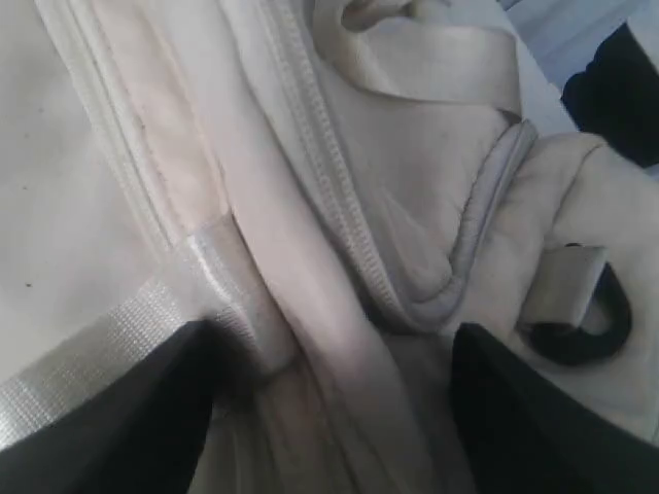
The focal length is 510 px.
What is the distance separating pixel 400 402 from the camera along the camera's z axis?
10.9 cm

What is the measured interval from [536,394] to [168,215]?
0.09 meters

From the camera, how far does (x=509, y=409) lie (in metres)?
0.09

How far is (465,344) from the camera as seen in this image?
4.28 inches

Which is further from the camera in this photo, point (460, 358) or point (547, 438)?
point (460, 358)

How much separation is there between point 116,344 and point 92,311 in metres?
0.01

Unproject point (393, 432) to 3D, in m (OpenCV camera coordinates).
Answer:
(0.014, 0.044, 0.108)

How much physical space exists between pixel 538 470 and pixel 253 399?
6.4 centimetres

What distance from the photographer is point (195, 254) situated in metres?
0.11

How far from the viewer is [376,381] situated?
10.8cm

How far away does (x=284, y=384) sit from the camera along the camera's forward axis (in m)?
0.12

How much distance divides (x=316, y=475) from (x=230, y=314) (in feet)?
0.13

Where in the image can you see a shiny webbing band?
(114,341)

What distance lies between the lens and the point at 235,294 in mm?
111

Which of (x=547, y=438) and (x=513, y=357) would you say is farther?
(x=513, y=357)

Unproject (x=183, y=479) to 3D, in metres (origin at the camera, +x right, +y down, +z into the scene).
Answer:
(-0.028, 0.050, 0.100)

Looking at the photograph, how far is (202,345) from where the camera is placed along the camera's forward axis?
0.351 feet

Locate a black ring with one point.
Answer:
(592,328)

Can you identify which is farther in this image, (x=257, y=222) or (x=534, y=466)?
(x=257, y=222)
